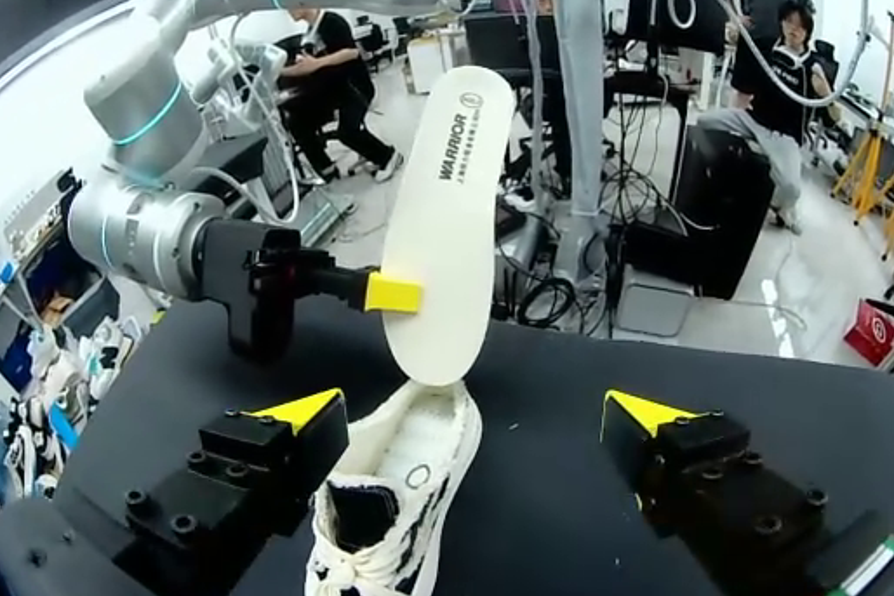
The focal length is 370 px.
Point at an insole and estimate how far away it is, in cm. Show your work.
Location: (440, 251)
Opposite edges: (389, 219), (493, 230)
Size in the image = sqrt((493 - 389)^2 + (230 - 219)^2) = 105 px
True size: about 7.6 cm
Distance from the camera = focal length * true size / size in the image = 370 * 7.6 / 105 = 26.8 cm
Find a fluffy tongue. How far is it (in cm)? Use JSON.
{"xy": [366, 506], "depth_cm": 17.7}
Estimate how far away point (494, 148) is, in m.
0.26
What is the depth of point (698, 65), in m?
3.27
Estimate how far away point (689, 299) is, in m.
0.97
